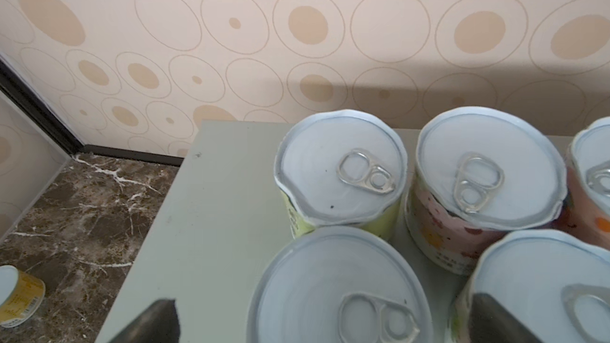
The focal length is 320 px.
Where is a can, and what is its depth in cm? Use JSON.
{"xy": [336, 322], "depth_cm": 13.0}
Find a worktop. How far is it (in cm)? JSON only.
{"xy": [203, 244], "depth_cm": 22.1}
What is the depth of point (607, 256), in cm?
13.5
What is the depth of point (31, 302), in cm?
54.1
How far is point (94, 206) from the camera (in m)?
0.676
